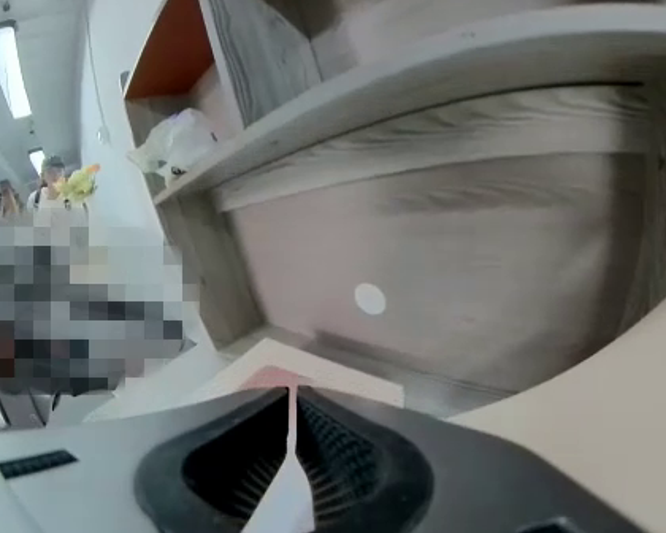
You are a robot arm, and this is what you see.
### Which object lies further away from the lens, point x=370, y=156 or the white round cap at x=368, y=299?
the white round cap at x=368, y=299

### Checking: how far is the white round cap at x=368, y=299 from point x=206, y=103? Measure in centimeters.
approx. 45.0 centimeters

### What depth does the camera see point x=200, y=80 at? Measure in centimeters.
approx. 33.8 centimeters

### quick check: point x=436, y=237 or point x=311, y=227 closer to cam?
point x=436, y=237

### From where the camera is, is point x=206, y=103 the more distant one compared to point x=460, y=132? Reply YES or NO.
YES

